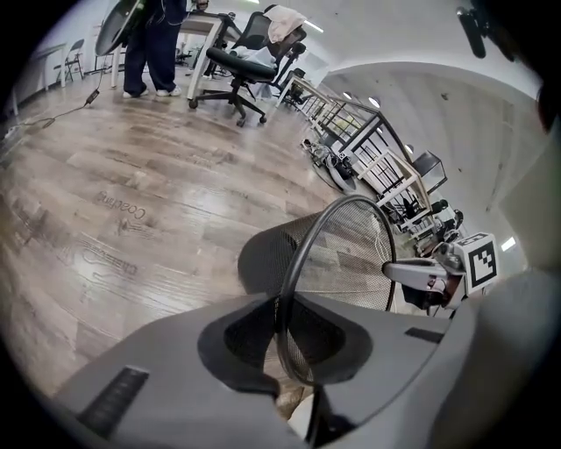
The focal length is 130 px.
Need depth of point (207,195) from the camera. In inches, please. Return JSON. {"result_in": 16.7}
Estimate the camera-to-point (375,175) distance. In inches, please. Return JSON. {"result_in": 92.8}
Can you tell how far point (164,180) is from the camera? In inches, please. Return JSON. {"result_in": 14.1}
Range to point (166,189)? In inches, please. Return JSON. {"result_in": 13.8}
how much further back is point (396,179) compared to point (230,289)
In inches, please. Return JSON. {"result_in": 76.5}
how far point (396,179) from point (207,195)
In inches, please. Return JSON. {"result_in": 136.0}
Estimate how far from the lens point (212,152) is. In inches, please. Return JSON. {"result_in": 21.8}
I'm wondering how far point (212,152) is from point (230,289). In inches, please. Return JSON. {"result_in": 24.1}
